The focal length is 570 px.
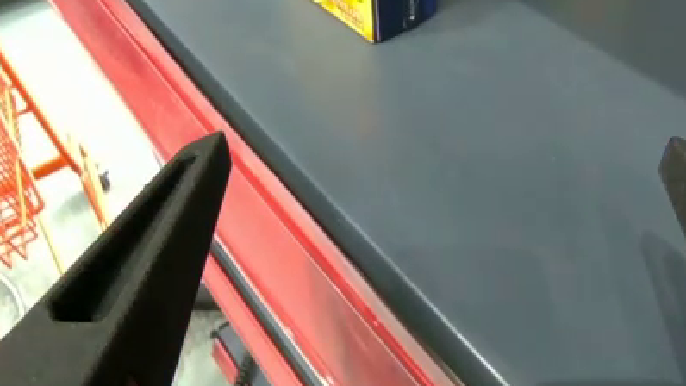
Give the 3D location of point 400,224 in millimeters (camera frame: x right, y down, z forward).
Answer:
(20, 11, 194)

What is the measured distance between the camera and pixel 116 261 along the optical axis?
0.091 m

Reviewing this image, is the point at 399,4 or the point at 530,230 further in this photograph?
the point at 399,4

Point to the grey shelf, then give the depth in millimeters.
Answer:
(550, 119), 218 millimeters

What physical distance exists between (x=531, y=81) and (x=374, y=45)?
0.073 m

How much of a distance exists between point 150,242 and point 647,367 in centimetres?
14.0

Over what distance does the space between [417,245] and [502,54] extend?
0.109 meters

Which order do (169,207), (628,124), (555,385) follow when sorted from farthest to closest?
(628,124) → (555,385) → (169,207)

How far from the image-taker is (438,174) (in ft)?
0.677

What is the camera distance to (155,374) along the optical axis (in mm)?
90

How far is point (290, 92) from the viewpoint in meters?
0.240

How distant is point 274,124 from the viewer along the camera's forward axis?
0.228m

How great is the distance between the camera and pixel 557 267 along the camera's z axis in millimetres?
178

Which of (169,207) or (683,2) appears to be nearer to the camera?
(169,207)

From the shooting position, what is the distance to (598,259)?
178 mm

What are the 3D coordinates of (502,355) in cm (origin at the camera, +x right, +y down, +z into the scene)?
(4.7, 4.8, 16.2)

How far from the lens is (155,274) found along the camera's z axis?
90 millimetres

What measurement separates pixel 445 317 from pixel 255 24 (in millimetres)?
170
